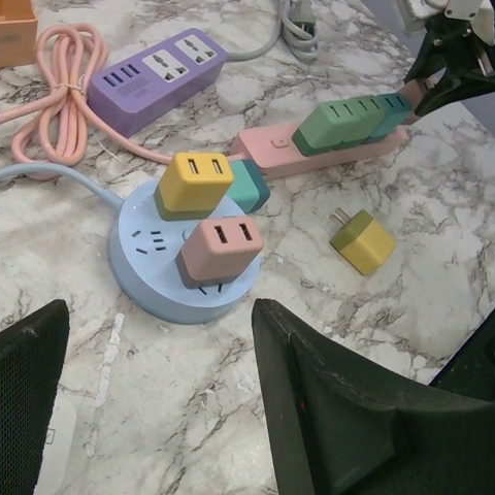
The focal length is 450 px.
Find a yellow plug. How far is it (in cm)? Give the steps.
Position in the image: (362, 241)
Opposite edges: (341, 255), (376, 220)
Size in the image = √((376 − 341)² + (255 − 220)²) = 49 px
True size ≈ 4.5 cm
Distance from the camera = focal length × true size ÷ size in the image = 450 × 4.5 ÷ 49 = 41.3 cm
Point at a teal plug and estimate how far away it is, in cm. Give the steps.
Position in the image: (250, 191)
Opposite edges: (232, 161), (257, 210)
Size in the image = √((257 − 232)² + (210 − 161)²) = 55 px
True size ≈ 4.6 cm
Distance from the camera = focal length × true size ÷ size in the image = 450 × 4.6 ÷ 55 = 37.6 cm
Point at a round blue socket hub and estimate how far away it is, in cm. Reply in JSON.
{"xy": [146, 237], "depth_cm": 30.3}
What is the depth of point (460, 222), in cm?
50.0
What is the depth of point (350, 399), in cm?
6.9
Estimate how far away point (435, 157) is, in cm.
55.3
